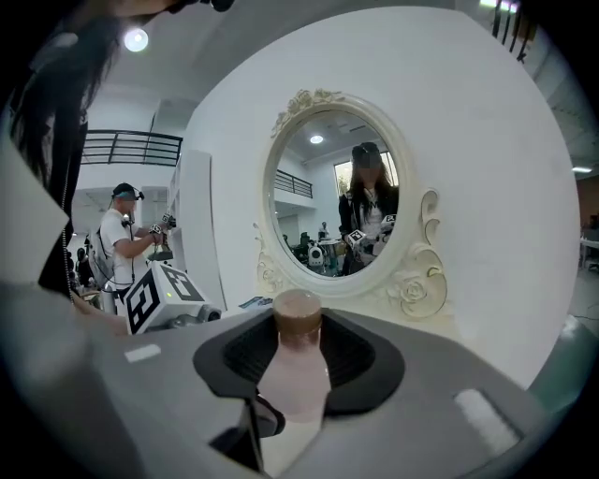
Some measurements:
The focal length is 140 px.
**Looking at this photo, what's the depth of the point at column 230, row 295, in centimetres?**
96.5 centimetres.

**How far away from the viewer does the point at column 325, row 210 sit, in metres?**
0.458 metres.

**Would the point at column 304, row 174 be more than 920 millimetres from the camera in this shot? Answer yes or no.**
No.

